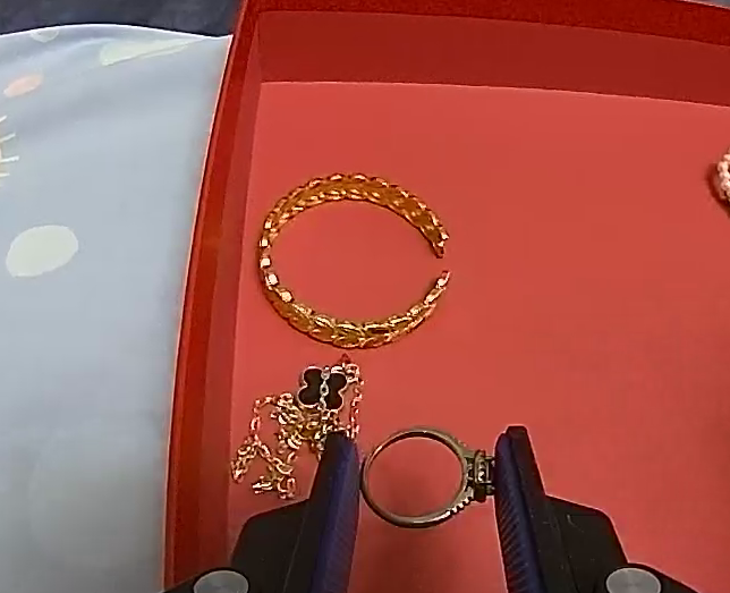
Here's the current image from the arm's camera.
How far into the scene is the spot at x=644, y=289, counting from the camera? Give it in millimetres. Digits only.
Answer: 208
Am I right that the spot at x=669, y=458 is closer to the camera than the spot at x=536, y=134, or not? (Y/N)
Answer: Y
From this vantage point, how far off is the spot at x=480, y=531? Give it in millimetres. Digits only.
Answer: 161
distance from camera to the spot at x=285, y=363? Give it in millimetres. Digits only.
Answer: 186
Camera distance of the spot at x=559, y=119? Give it in millimetres. Digits only.
Answer: 252
The spot at x=246, y=492 is how far from the camera? Give it in millimetres. Digits only.
Answer: 163
